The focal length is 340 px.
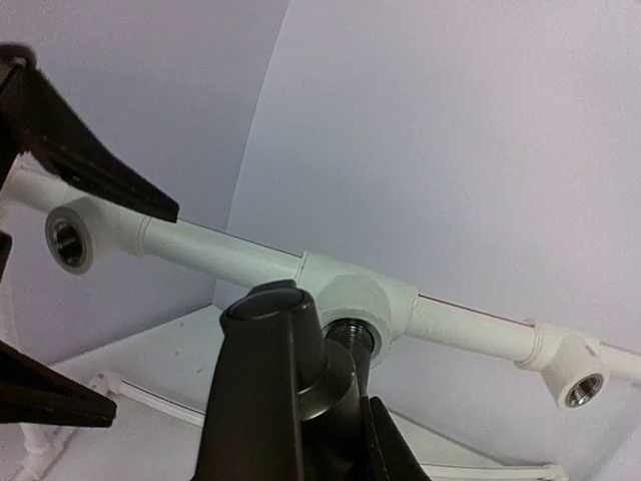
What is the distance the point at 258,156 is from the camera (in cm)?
71.8

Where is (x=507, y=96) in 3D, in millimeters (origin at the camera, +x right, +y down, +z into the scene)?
(321, -239, 475)

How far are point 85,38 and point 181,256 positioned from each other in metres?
0.398

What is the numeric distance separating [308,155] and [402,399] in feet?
1.730

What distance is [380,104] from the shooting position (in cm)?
58.1

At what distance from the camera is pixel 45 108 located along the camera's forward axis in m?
0.081

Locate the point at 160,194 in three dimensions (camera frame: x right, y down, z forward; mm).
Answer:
(-55, -17, 115)

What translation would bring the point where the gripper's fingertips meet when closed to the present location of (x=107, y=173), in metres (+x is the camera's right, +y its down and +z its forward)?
(-0.068, -0.075, 0.007)

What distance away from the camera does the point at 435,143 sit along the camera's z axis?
1.797 feet

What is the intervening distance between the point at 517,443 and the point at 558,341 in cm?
56.3

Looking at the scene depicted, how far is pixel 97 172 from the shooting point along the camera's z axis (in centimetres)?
9.8

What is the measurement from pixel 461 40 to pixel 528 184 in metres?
0.274

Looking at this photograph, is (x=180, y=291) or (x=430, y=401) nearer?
(x=430, y=401)

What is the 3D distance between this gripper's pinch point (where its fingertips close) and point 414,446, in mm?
588

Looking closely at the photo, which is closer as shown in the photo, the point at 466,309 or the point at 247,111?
the point at 466,309

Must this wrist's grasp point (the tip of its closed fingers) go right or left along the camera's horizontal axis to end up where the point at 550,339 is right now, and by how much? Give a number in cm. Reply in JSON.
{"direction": "right", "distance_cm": 14.8}

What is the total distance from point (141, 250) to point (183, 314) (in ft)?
2.073

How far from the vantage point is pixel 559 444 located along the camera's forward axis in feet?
1.599

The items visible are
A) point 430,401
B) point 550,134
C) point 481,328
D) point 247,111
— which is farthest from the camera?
point 247,111

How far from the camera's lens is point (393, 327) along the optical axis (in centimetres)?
15.9

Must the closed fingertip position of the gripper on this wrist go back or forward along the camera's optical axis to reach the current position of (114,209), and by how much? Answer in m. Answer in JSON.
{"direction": "forward", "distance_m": 0.065}

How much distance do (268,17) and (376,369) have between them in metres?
0.753

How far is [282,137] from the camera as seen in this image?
68.4cm

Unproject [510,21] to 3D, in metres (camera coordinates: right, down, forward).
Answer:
(0.342, -0.381, 0.447)

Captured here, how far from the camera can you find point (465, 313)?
17.3 cm

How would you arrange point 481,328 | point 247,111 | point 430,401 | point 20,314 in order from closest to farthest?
point 481,328 → point 20,314 → point 430,401 → point 247,111
